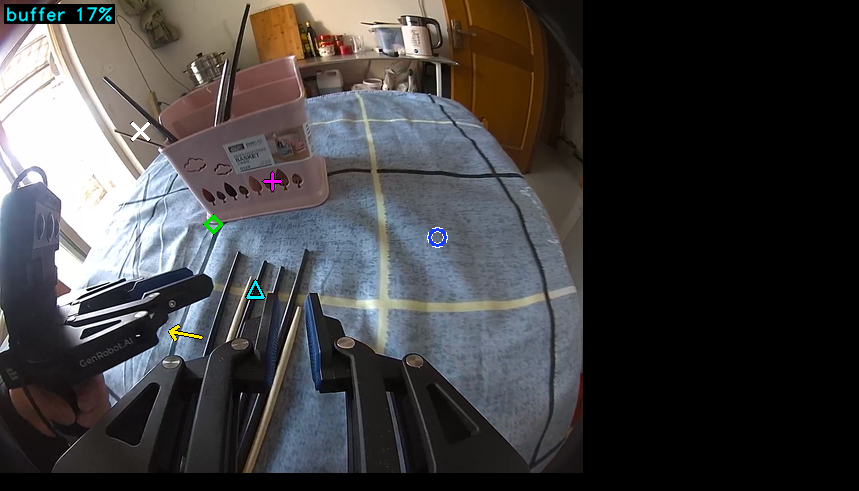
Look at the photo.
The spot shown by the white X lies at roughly one thousand ninety-seven millimetres from the camera.
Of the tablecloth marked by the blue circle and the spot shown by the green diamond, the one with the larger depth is the spot shown by the green diamond.
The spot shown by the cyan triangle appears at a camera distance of one hundred eighty-three millimetres.
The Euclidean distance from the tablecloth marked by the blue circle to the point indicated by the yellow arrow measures two hundred fifty-five millimetres.
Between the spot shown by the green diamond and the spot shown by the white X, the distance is one thousand four hundred twenty-eight millimetres.
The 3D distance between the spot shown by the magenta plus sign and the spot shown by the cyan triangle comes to one hundred four millimetres.
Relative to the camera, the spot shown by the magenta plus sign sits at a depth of two hundred twelve millimetres.
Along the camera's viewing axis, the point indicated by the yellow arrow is one hundred eighty millimetres out.
